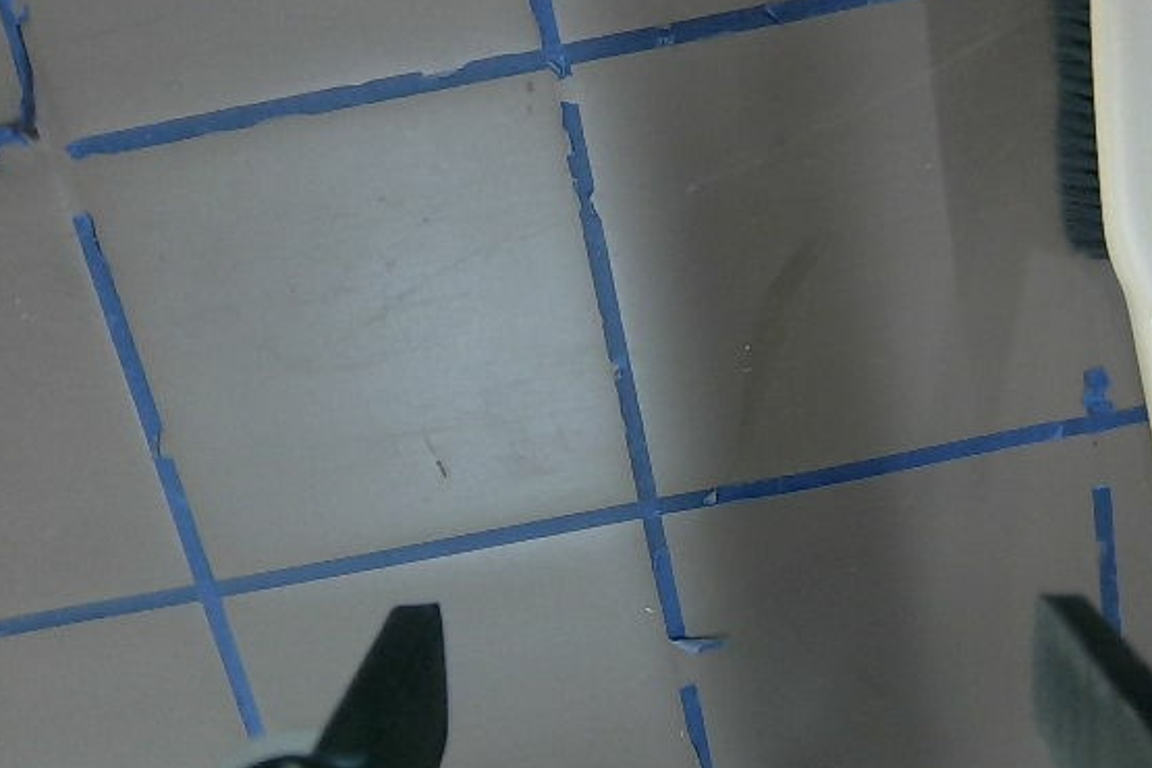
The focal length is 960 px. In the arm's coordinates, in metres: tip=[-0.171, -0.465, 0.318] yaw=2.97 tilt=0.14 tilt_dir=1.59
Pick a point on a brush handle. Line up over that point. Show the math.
Brush handle: at (1138, 63)
Spot straight below the gripper: (664, 234)
Error right in the picture ≈ 0.205 m
Error up in the picture ≈ 0.083 m
Picture right, in the arm's axes = (cos(yaw), sin(yaw)) = (cos(2.97), sin(2.97)) = (-0.985, 0.171)
Picture up, in the arm's axes = (-sin(yaw), cos(yaw)) = (-0.171, -0.985)
Move = error right × picture right + error up × picture up = 0.205 × (-0.985, 0.171) + 0.083 × (-0.171, -0.985) = (-0.216, -0.047) m
Target = tip + move = (-0.171, -0.465) + (-0.216, -0.047) = (-0.387, -0.512) m
Distance to move = √((-0.216)² + (-0.047)²) = 0.221 m
Lined up before moving (within 0.02 m)? 0.221 ≥ 0.02, so no
